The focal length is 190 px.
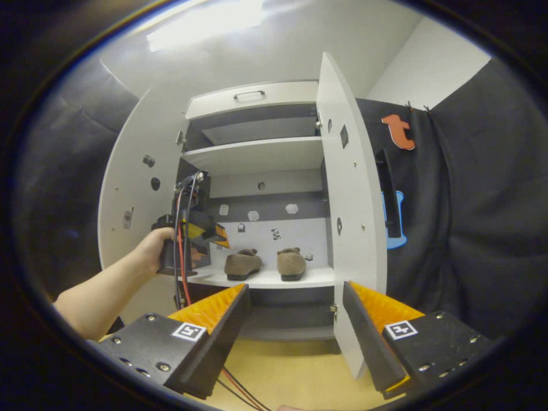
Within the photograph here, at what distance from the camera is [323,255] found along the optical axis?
2.292ft

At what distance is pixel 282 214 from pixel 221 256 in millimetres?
339

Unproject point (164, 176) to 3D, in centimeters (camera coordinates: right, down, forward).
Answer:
(-32.9, -10.0, 47.1)

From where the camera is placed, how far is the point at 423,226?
2.374ft

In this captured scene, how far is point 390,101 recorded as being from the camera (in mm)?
1387

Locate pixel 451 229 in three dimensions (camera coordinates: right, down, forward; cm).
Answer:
(101.6, 15.4, 67.7)

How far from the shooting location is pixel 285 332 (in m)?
0.405

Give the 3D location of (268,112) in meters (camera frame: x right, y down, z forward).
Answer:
(-0.032, -0.386, 0.595)

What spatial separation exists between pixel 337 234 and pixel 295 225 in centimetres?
37.6

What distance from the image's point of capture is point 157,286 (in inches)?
14.44

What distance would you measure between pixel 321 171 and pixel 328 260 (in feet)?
1.354

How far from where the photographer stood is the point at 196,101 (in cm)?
59.6

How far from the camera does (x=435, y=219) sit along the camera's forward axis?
0.707 m

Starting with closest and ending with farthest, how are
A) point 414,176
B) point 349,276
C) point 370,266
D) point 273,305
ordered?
point 370,266, point 349,276, point 273,305, point 414,176

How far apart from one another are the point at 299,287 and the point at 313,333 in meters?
0.172

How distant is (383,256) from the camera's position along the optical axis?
175 millimetres

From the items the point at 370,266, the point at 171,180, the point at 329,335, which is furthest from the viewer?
the point at 171,180

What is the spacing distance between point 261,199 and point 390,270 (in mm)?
745

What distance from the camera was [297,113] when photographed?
601mm

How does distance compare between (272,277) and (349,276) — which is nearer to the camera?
(349,276)

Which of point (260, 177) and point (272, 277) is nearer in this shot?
point (272, 277)

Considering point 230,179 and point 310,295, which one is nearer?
point 310,295

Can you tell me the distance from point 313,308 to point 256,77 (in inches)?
87.05
